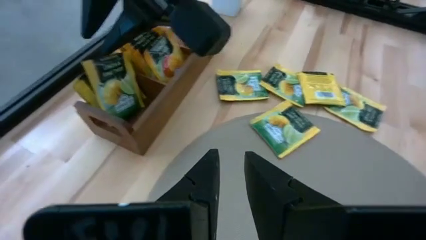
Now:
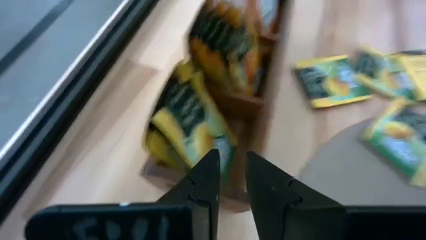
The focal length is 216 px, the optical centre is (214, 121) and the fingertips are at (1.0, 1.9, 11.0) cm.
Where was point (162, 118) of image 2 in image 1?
[88, 65]
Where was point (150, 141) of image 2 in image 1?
[78, 82]
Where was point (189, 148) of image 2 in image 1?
[100, 89]
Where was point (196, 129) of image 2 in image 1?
[111, 82]
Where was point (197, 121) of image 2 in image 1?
[114, 77]
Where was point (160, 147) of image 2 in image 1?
[84, 87]
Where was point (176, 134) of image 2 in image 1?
[94, 78]
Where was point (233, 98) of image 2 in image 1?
[149, 80]
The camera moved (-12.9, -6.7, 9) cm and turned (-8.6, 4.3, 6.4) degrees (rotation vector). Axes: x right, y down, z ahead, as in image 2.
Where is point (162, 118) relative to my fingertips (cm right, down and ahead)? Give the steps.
Match in image 1: (88, 65)
Lens distortion: small
Without the rotation = (88, 65) rotated by (8.6, -4.3, -6.4) degrees = (50, 42)
Parallax in x = 50 - 162 = -112 px
Pixels from centre = 50 - 214 = -164 px
Depth = (focal length · move right - pixels from centre · move ahead) / parallax = (216 · (-12.9) - (-164) · 9) / (-112) = (-2786.4 - (-1476)) / (-112) = -1310.4 / (-112) = 11.7 cm
Right of the camera = (x - centre x) · depth / focal length = (162 - 214) · 11.7 / 216 = -2.8 cm
Down from the camera = (y - centre y) · depth / focal length = (118 - 121) · 11.7 / 216 = -0.2 cm
From the fingertips = (right, down, depth) - fingertips = (-2.8, -0.2, 11.7) - (1.0, 1.9, 11.0) = (-3.8, -2.1, 0.7) cm
Between the fingers? maybe
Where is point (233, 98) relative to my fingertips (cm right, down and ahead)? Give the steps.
Match in image 1: (149, 80)
Lens distortion: small
Without the rotation = (149, 80) rotated by (8.6, -4.3, -6.4) degrees = (122, 53)
Parallax in x = 122 - 233 = -111 px
Pixels from centre = 122 - 214 = -92 px
Depth = (focal length · move right - pixels from centre · move ahead) / parallax = (216 · (-12.9) - (-92) · 9) / (-111) = (-2786.4 - (-828)) / (-111) = -1958.4 / (-111) = 17.6 cm
Right of the camera = (x - centre x) · depth / focal length = (233 - 214) · 17.6 / 216 = 1.5 cm
Down from the camera = (y - centre y) · depth / focal length = (98 - 121) · 17.6 / 216 = -1.9 cm
From the fingertips = (right, down, depth) - fingertips = (1.5, -1.9, 17.6) - (1.0, 1.9, 11.0) = (0.5, -3.8, 6.6) cm
Between the fingers? no
